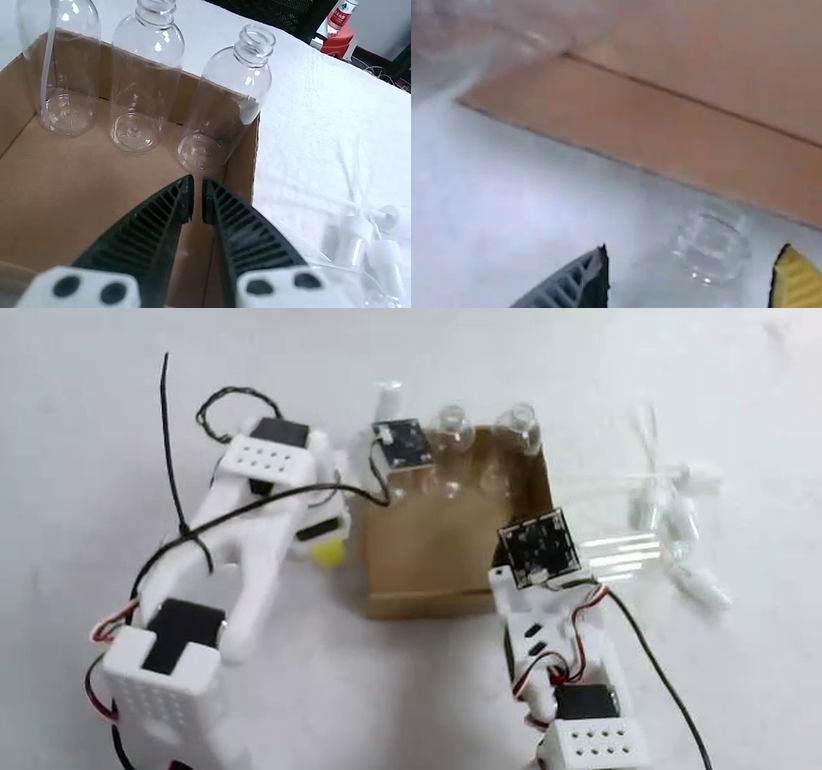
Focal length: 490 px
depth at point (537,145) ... 141 millimetres
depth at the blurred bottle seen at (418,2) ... 135 millimetres
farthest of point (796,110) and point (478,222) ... point (478,222)
